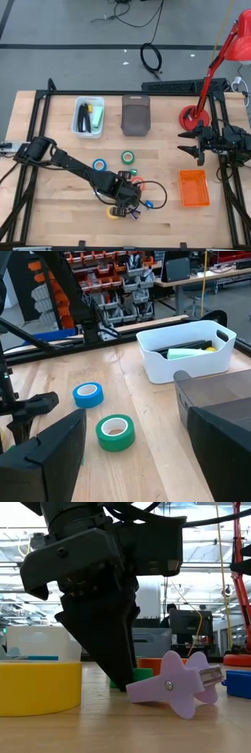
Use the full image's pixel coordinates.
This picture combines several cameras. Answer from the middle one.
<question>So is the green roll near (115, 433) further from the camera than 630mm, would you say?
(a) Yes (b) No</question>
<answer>b</answer>
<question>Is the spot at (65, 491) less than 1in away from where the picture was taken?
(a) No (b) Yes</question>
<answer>a</answer>
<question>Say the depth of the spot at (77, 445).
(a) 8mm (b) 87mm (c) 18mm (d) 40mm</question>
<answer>b</answer>
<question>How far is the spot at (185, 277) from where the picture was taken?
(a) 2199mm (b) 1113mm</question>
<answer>a</answer>
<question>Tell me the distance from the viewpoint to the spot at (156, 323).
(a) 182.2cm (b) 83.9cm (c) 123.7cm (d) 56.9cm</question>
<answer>b</answer>
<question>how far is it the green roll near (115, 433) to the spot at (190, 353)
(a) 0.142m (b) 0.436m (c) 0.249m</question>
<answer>c</answer>
